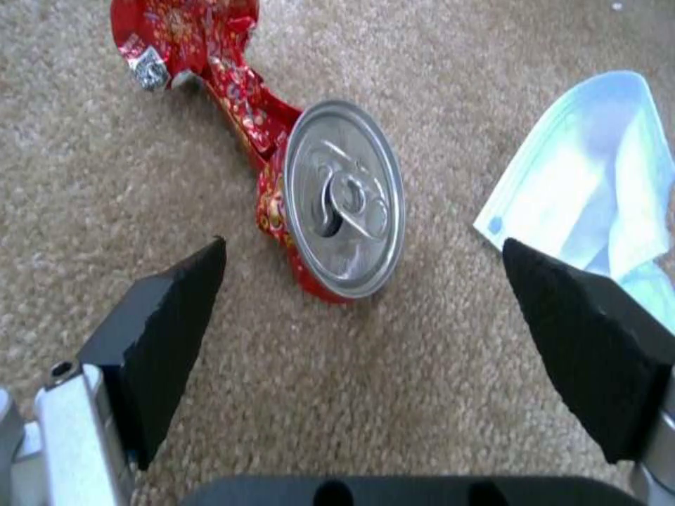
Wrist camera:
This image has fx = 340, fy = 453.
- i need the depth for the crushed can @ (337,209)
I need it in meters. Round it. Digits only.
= 0.12
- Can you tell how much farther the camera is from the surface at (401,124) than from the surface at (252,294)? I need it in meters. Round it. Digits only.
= 0.06
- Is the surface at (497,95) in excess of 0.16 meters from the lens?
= Yes.
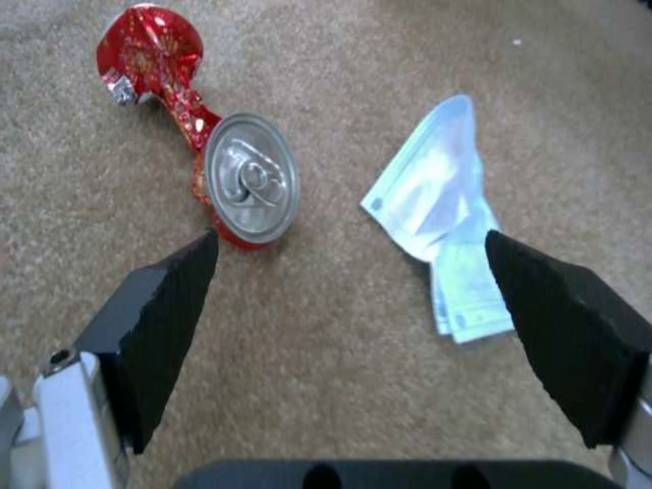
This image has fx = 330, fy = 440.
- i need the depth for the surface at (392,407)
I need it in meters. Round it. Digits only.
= 0.17
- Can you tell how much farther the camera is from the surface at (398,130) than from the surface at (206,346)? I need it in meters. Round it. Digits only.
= 0.12
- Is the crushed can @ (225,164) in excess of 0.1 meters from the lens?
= Yes.
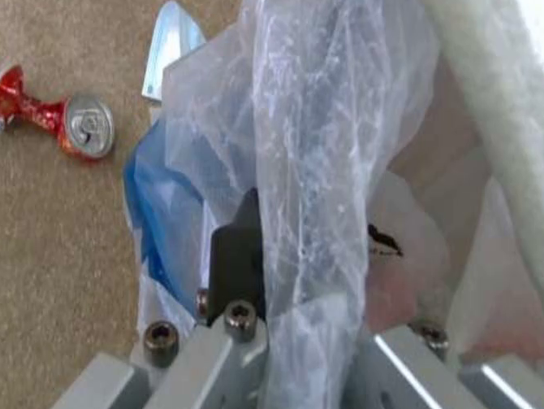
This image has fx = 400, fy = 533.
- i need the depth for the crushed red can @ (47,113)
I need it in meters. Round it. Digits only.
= 0.39
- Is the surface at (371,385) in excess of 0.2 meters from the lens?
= No.
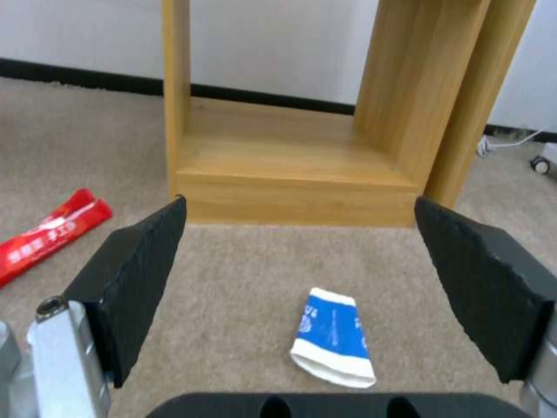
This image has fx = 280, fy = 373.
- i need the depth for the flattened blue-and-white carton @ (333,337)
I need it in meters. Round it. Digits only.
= 0.45
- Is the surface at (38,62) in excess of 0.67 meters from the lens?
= Yes.
